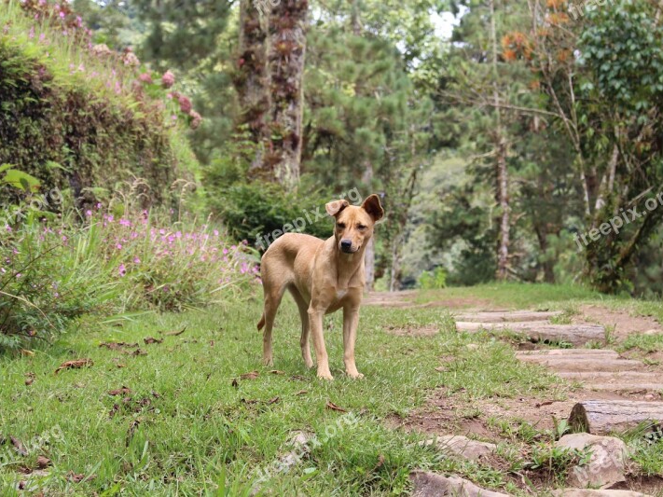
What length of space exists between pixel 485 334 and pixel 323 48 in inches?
683

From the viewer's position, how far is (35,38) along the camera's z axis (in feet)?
27.3

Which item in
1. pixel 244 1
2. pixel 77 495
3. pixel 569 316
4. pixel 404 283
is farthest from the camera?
pixel 404 283

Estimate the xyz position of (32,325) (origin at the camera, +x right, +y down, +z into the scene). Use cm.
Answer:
(-243, 63, 505)

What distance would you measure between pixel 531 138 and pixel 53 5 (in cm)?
1670

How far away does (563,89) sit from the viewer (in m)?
13.2

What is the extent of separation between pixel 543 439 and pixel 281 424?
162 centimetres

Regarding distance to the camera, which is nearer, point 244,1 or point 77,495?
point 77,495

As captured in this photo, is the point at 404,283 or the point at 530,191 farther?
the point at 404,283

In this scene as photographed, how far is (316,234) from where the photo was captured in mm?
13468

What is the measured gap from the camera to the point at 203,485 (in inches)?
114

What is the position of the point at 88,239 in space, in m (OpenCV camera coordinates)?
(-2.77, -0.11, 7.08)

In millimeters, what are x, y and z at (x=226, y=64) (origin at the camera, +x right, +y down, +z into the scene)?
(-3933, -6858, 23241)

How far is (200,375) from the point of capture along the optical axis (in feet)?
14.8

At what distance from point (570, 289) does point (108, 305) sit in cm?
887

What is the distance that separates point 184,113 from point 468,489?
463 inches

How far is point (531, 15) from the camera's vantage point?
527 inches

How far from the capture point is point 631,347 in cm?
678

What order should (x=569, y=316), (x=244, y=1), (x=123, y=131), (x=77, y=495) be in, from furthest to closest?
(x=244, y=1) → (x=123, y=131) → (x=569, y=316) → (x=77, y=495)

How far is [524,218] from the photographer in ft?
79.3

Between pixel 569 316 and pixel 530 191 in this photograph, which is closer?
pixel 569 316

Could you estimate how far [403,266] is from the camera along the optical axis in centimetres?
3366

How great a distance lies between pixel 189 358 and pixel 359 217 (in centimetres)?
185
